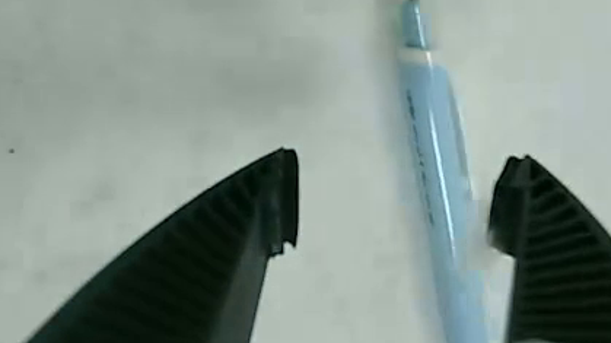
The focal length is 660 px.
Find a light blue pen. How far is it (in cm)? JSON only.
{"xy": [441, 156], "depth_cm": 17.4}
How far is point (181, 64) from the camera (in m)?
0.153
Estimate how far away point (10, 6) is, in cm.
14.2
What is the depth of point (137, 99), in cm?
15.3
